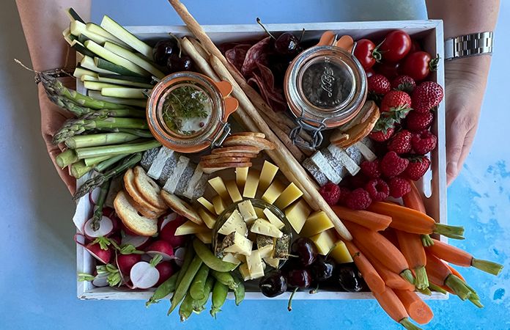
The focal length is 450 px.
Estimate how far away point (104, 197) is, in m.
0.534
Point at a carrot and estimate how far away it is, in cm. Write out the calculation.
Position in the image: (414, 221)
Edge pixels: (368, 206), (463, 237)
Size in pixels = √((463 − 368)² + (237 − 206)²) = 100 px
Real size ≈ 11.1 cm
Depth = focal length × real size ÷ size in pixels = 450 × 11.1 ÷ 100 = 50.0 cm
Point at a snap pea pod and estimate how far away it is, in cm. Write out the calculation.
Position in the image: (185, 283)
Edge pixels: (168, 314), (198, 257)
Size in pixels = √((198 − 168)² + (314 − 257)²) = 64 px
Real size ≈ 7.4 cm
Depth = focal length × real size ÷ size in pixels = 450 × 7.4 ÷ 64 = 52.0 cm
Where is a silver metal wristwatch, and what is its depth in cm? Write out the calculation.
Position in the image: (469, 45)
Edge pixels: (445, 50), (493, 40)
Size in pixels = √((493 − 445)² + (50 − 40)²) = 49 px
Real size ≈ 6.0 cm
Depth = focal length × real size ÷ size in pixels = 450 × 6.0 ÷ 49 = 55.1 cm
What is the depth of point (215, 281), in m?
0.530
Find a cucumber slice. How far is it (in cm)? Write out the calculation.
Position in the image: (114, 58)
Edge pixels: (84, 42), (149, 75)
Size in pixels = √((149 − 84)² + (75 − 42)²) = 73 px
Real size ≈ 7.9 cm
Depth = focal length × real size ÷ size in pixels = 450 × 7.9 ÷ 73 = 48.7 cm
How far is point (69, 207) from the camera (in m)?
0.603
